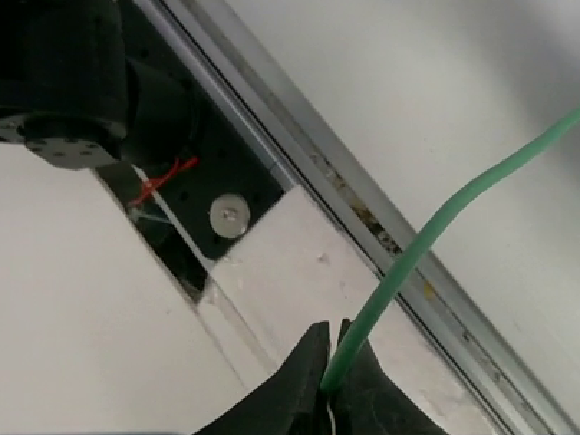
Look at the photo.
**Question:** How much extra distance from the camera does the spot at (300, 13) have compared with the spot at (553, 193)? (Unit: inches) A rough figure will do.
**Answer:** 3 in.

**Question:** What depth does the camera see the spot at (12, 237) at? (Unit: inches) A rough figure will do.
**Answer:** 19 in.

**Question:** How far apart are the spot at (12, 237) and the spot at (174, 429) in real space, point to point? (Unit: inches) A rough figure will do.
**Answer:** 8 in.

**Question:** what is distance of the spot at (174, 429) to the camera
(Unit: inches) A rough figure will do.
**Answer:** 16 in.

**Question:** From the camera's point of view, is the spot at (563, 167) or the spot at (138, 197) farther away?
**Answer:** The spot at (138, 197).

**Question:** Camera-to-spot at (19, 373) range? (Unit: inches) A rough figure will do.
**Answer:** 19 in.

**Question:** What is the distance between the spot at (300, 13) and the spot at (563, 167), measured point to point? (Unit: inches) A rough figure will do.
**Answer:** 7 in.

